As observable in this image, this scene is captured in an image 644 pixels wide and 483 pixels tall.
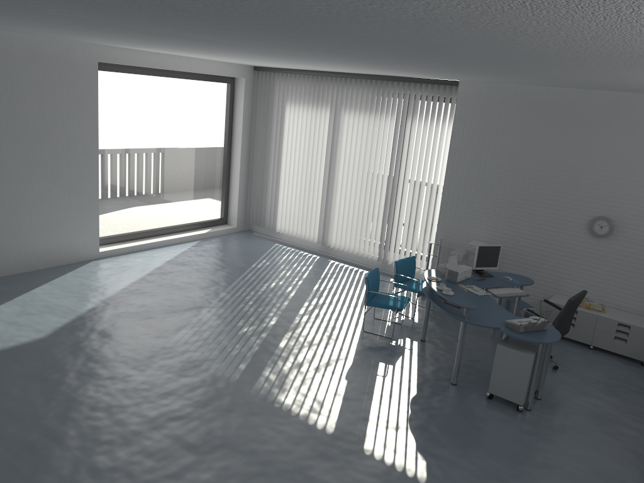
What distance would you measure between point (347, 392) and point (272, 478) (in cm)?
150

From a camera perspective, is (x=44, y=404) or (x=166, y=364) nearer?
(x=44, y=404)

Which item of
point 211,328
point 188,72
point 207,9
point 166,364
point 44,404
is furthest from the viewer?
point 188,72

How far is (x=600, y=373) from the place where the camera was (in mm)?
6486

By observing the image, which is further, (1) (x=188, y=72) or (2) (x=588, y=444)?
(1) (x=188, y=72)

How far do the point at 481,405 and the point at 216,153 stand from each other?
7.11 metres

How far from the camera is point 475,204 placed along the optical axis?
27.1 feet

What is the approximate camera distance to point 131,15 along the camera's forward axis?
11.8ft

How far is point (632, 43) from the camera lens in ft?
8.73

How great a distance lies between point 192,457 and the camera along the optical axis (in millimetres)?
4353

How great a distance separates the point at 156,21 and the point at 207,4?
50.0 inches

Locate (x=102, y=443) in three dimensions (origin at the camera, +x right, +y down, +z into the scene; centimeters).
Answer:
(-174, 160, 441)

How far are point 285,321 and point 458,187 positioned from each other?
132 inches

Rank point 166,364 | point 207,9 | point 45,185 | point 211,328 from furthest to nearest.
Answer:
1. point 45,185
2. point 211,328
3. point 166,364
4. point 207,9

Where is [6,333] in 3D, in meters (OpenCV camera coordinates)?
(-3.43, 0.99, 6.06)

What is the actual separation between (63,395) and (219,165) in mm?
6486

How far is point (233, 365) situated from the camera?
5848 mm

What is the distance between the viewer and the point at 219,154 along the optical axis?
1075 cm

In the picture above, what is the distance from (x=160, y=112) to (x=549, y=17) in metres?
8.24

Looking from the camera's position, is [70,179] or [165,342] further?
[70,179]

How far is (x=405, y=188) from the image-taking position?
904 centimetres

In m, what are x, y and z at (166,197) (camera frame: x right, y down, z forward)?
(-2.78, -0.78, 9.97)

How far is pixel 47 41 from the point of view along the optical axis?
7.40 metres
